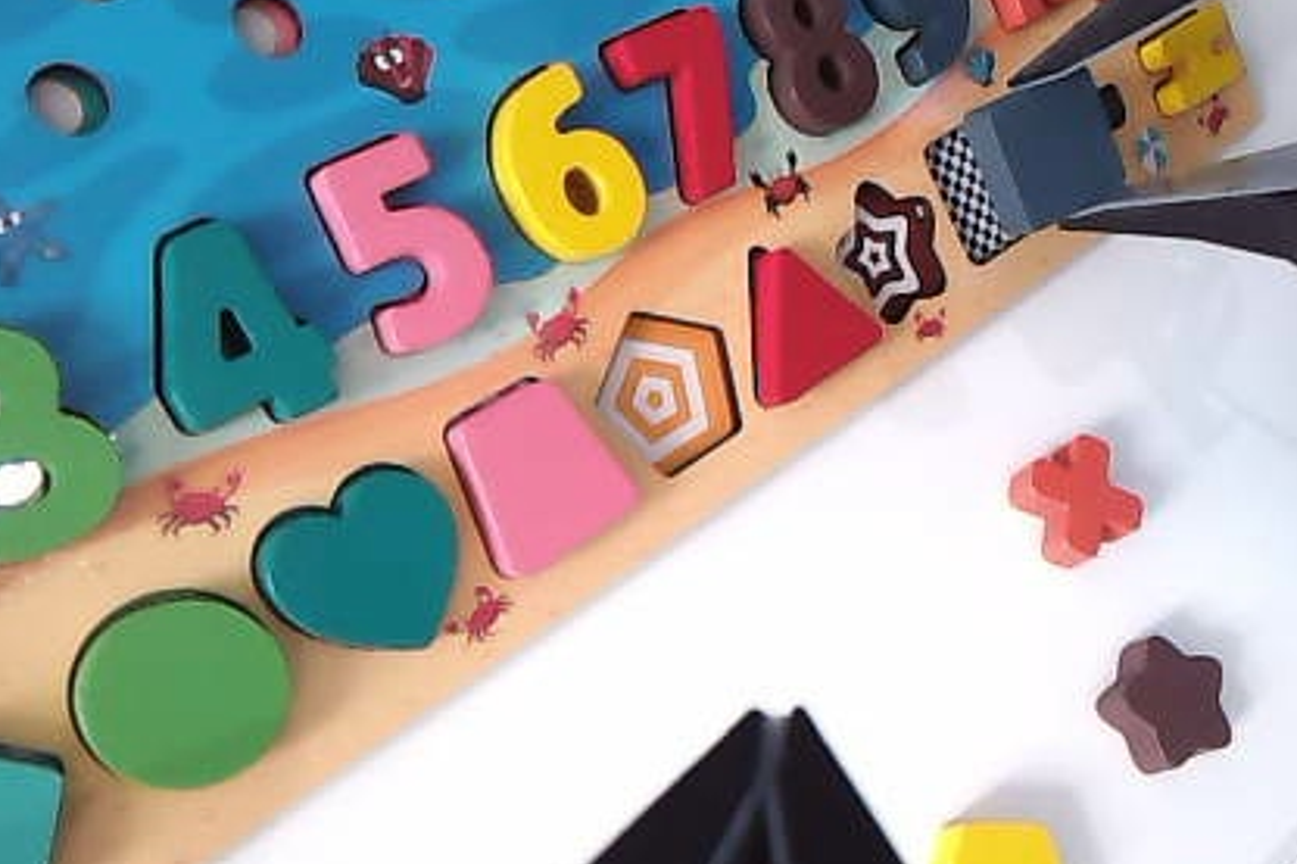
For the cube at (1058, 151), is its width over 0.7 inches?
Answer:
Yep
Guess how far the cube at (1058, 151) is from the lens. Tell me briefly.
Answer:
Roughly 13.4 inches from the viewpoint.
